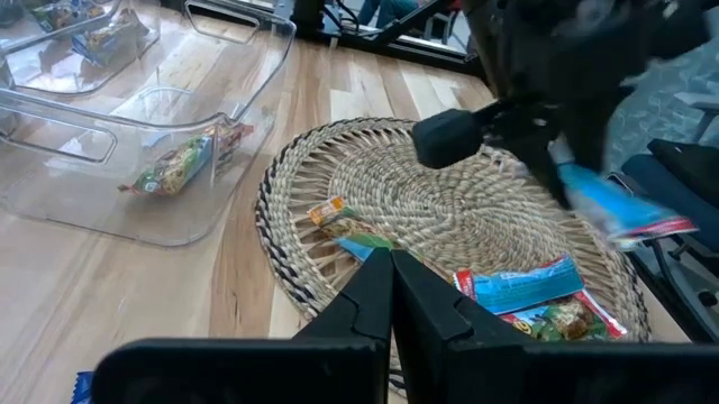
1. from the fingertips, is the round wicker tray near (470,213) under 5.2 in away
no
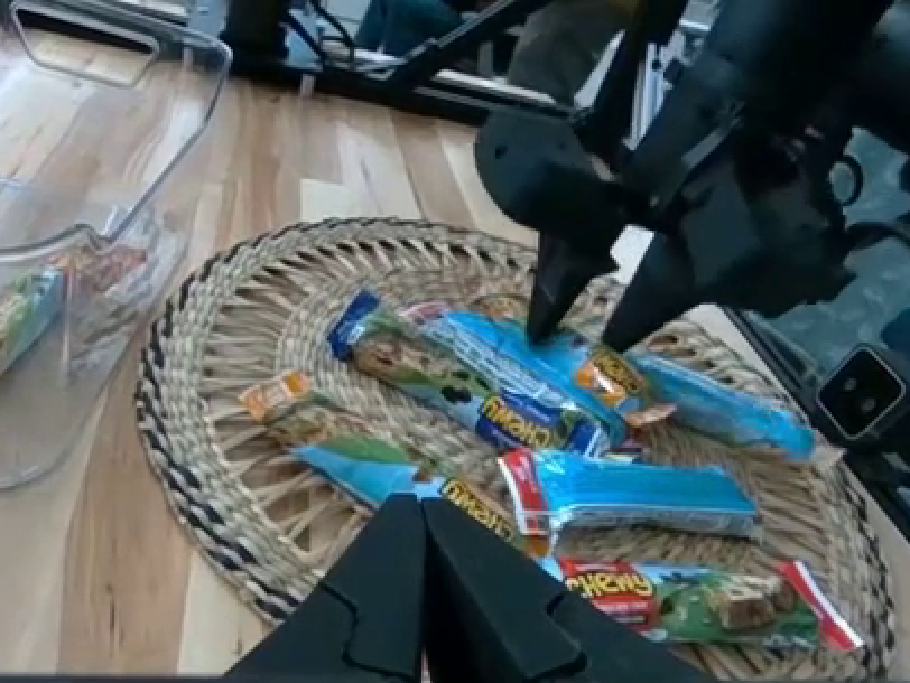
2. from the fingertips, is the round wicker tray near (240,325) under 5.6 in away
no
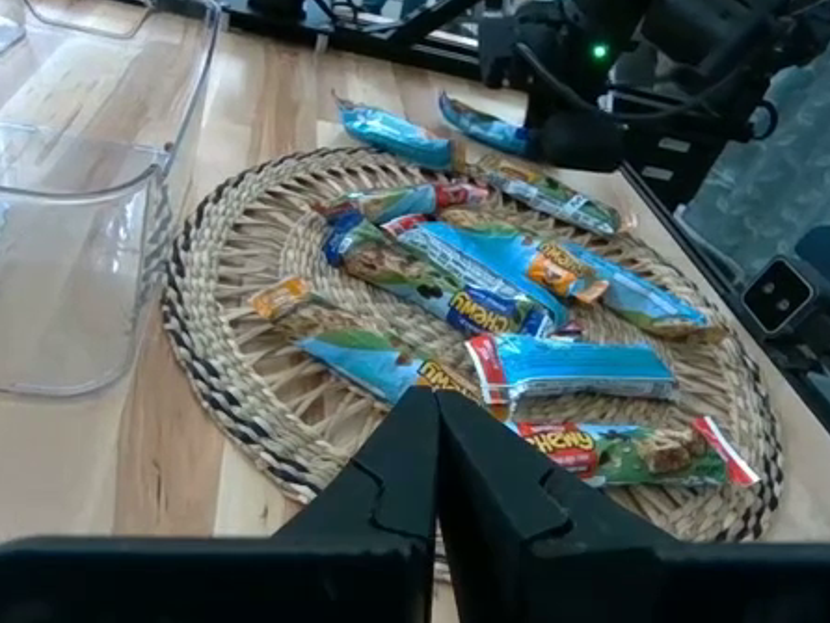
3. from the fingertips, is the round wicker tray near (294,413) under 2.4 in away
no
